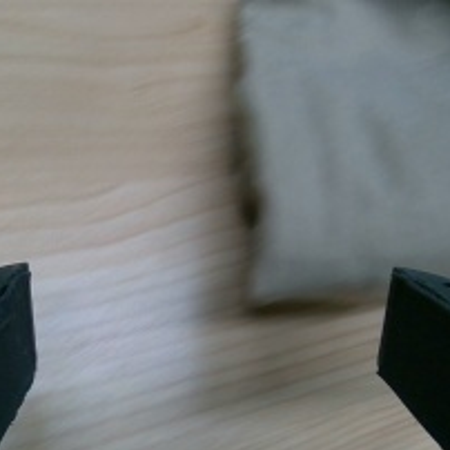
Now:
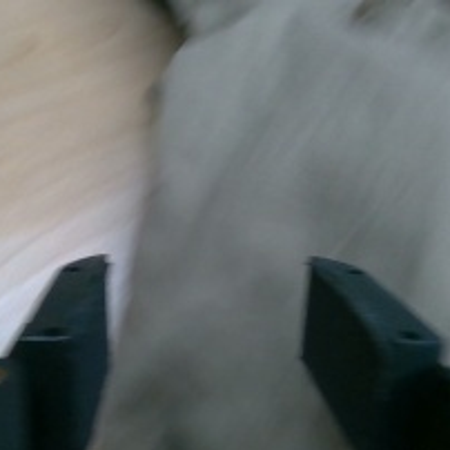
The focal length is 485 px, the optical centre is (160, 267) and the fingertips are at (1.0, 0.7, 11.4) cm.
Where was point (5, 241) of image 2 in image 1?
[158, 181]
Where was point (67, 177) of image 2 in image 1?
[225, 139]
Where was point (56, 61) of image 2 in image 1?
[220, 41]
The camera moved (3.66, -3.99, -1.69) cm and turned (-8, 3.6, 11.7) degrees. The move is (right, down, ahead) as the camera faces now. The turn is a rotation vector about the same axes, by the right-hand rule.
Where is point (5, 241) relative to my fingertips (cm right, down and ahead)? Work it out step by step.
Same point in image 1: (158, 181)
Lens distortion: small
With the camera's turn undone = (158, 181) rotated by (8, -3.6, -11.7) degrees = (102, 114)
Disparity in y = 114 - 241 = -127 px
Pixels from centre = 114 - 267 = -153 px
Depth = (focal length × move down - pixels from centre × move ahead) / disparity = (485 × (-3.99) - (-153) × (-1.69)) / (-127) = (-1935.15 - 258.57) / (-127) = -2193.72 / (-127) = 17.3 cm
Right of the camera = (x - centre x) × depth / focal length = (5 - 160) × 17.3 / 485 = -5.5 cm
Down from the camera = (y - centre y) × depth / focal length = (241 - 267) × 17.3 / 485 = -0.9 cm
From the fingertips = (right, down, depth) - fingertips = (-5.5, -0.9, 17.3) - (1.0, 0.7, 11.4) = (-6.5, -1.6, 5.9) cm
Between the fingers? no
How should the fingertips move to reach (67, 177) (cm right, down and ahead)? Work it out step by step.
Same point in image 1: (225, 139)
Lens distortion: small
With the camera's turn undone = (225, 139) rotated by (8, -3.6, -11.7) degrees = (161, 56)
Disparity in y = 56 - 177 = -121 px
Pixels from centre = 56 - 267 = -211 px
Depth = (focal length × move down - pixels from centre × move ahead) / disparity = (485 × (-3.99) - (-211) × (-1.69)) / (-121) = (-1935.15 - 356.59) / (-121) = -2291.74 / (-121) = 18.9 cm
Right of the camera = (x - centre x) × depth / focal length = (67 - 160) × 18.9 / 485 = -3.6 cm
Down from the camera = (y - centre y) × depth / focal length = (177 - 267) × 18.9 / 485 = -3.5 cm
From the fingertips = (right, down, depth) - fingertips = (-3.6, -3.5, 18.9) - (1.0, 0.7, 11.4) = (-4.6, -4.2, 7.5) cm
Between the fingers? no
